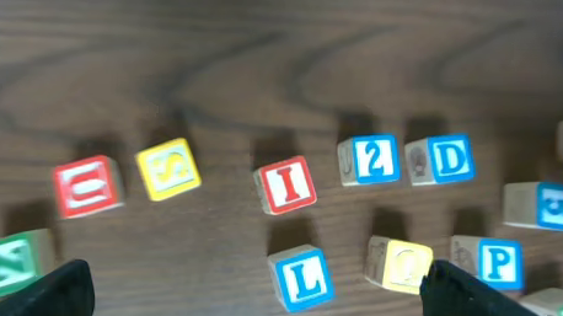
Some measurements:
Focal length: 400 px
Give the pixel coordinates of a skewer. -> This image doesn't seem to have a skewer in it.
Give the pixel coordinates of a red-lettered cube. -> column 86, row 185
